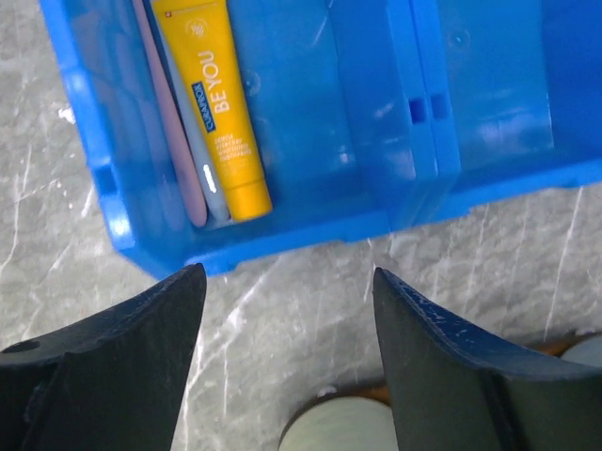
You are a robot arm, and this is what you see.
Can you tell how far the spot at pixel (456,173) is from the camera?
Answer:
18.9 centimetres
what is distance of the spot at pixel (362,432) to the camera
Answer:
25.6 centimetres
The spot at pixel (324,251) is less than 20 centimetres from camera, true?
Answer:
No
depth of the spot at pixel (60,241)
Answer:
28.6 centimetres
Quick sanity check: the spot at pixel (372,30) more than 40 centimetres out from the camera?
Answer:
No
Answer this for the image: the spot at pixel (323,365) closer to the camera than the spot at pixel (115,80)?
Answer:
No
